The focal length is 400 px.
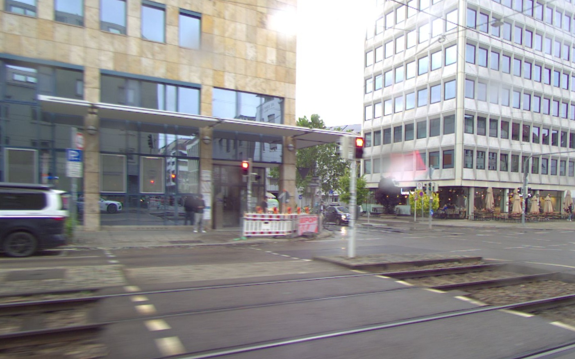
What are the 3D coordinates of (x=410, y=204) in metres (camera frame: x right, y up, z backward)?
(12.01, -2.36, -38.54)

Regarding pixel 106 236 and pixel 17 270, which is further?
pixel 106 236

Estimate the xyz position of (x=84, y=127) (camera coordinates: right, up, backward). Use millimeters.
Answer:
(-8583, 2104, -18017)

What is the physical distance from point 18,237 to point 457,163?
36.0 metres

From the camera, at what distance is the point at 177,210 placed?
19835mm

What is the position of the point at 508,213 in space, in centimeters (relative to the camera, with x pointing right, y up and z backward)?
(2043, -301, -3574)

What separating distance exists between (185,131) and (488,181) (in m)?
32.8

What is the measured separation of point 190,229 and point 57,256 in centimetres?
792

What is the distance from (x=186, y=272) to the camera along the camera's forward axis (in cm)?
823

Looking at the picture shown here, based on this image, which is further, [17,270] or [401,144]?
[401,144]

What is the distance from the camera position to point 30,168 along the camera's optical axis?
17285 mm

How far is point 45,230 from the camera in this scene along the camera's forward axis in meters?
11.7

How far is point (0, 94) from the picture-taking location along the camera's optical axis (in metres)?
17.0

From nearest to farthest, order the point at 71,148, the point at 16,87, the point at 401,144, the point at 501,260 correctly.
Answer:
the point at 501,260, the point at 71,148, the point at 16,87, the point at 401,144

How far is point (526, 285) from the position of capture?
26.0 feet

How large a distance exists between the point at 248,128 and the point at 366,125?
3290 cm

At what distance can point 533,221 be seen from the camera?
32439 mm

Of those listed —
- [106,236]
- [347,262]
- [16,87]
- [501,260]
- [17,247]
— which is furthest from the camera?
[16,87]

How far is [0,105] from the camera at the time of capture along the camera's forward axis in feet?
55.6

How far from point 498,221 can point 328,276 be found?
1191 inches

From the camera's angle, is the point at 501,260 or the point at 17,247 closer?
the point at 501,260

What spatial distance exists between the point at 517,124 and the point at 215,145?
36.4 m

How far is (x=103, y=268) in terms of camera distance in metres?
8.38
